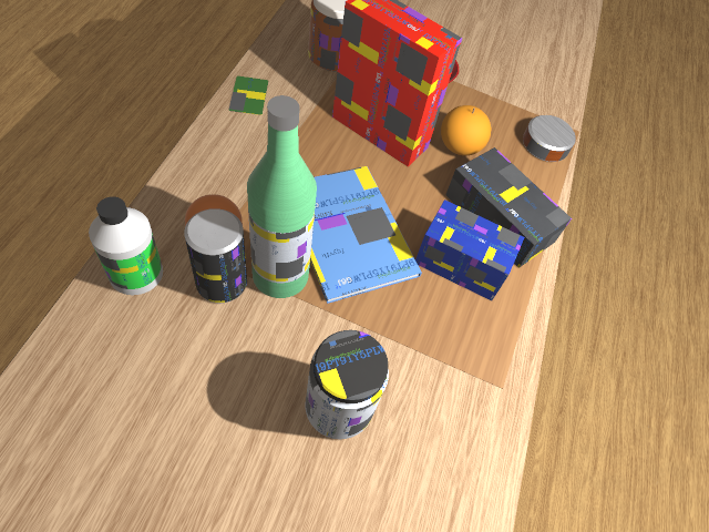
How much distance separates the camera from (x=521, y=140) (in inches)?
39.34

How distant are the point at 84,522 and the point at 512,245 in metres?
0.598

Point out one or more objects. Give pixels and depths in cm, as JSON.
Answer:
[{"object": "bottle", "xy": [281, 206], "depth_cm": 61.6}, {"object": "box", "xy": [392, 75], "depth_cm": 82.5}, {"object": "book", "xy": [356, 237], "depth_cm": 83.1}, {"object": "can", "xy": [217, 254], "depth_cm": 66.4}]

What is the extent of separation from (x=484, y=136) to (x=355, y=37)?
255 millimetres

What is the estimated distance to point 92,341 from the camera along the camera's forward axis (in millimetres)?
717

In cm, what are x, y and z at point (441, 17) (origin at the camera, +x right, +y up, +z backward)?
(17.8, 50.8, -116.7)

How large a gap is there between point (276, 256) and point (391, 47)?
34.0 centimetres

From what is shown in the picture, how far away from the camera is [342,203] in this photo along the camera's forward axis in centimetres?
86.2

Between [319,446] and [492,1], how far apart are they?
3.304ft

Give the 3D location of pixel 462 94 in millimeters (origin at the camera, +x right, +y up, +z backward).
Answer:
(198, 314, -1045)

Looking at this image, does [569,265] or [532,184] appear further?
[569,265]

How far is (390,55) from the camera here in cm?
80.4

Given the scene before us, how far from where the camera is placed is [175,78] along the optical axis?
2075mm

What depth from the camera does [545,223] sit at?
2.688 feet

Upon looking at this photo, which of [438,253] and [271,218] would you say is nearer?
[271,218]

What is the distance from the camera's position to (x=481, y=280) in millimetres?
788

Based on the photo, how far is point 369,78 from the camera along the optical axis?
85.7cm
